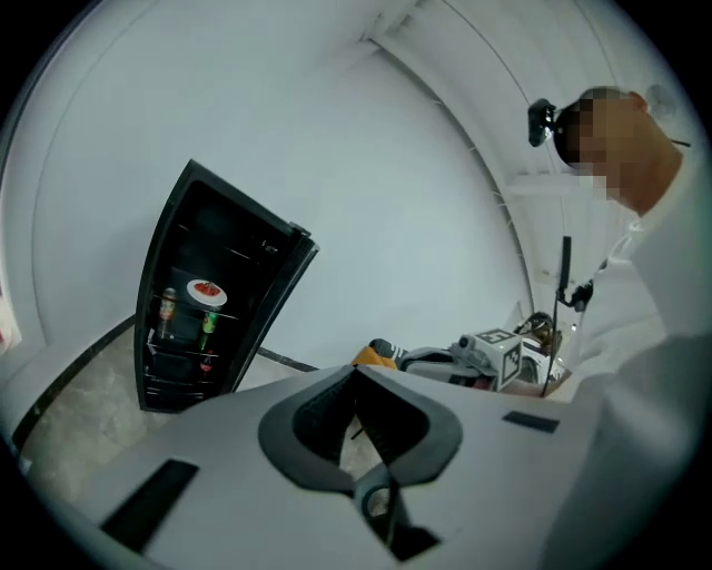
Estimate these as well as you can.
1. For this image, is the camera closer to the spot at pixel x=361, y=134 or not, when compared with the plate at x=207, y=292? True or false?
False.
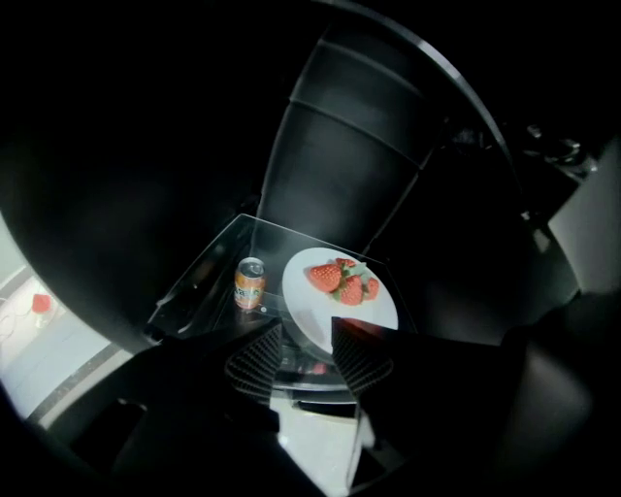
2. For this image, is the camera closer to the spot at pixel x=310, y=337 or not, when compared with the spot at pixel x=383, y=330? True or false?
False.
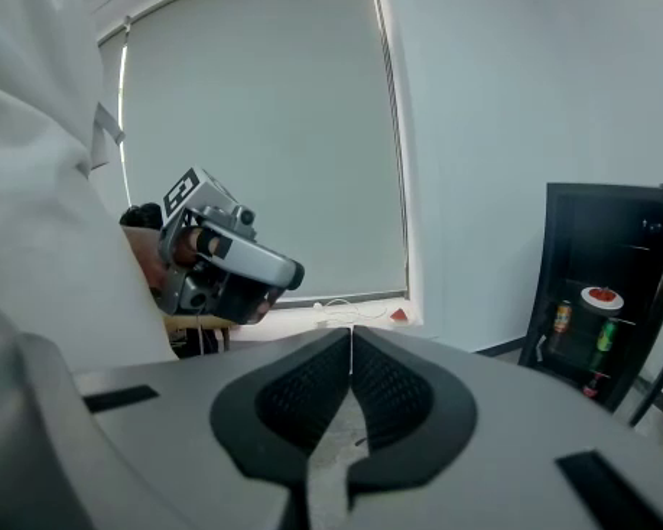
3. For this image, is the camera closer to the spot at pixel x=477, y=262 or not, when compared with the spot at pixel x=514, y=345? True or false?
True.
